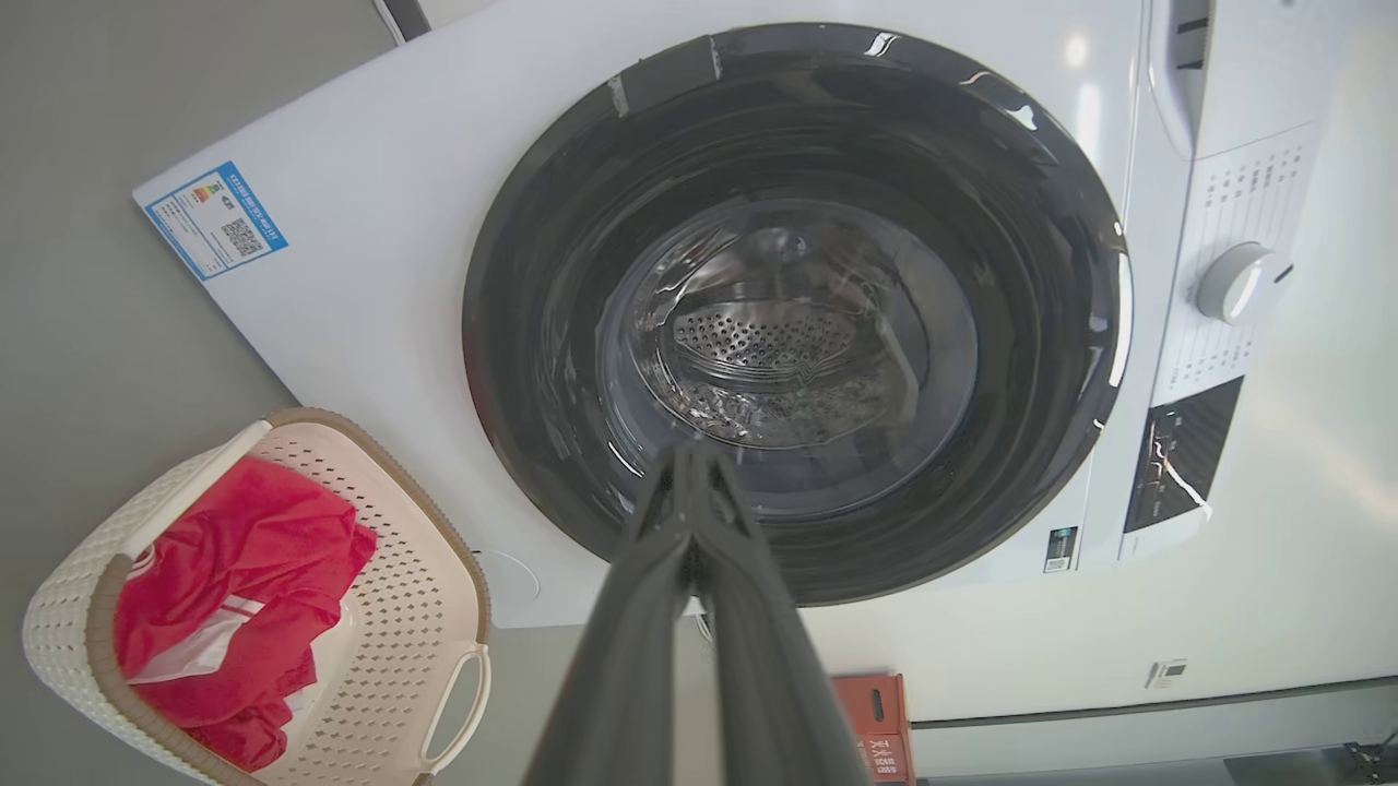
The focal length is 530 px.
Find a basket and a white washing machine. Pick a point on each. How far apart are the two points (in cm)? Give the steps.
Basket: pixel (400, 645), depth: about 50.1 cm
White washing machine: pixel (789, 230), depth: about 37.1 cm
Difference across the image: about 50.4 cm
Depth difference = 50.1 - 37.1 = 13.0 cm
Total distance = sqrt(difference across the image^2 + depth difference^2) = sqrt(50.4^2 + 13.0^2) = 52.0 cm
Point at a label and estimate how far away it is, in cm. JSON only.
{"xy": [215, 225], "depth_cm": 39.4}
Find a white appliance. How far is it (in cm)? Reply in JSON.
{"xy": [318, 216], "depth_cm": 38.2}
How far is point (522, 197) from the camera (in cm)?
33.3
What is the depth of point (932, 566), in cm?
46.1
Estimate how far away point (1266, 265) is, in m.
0.319
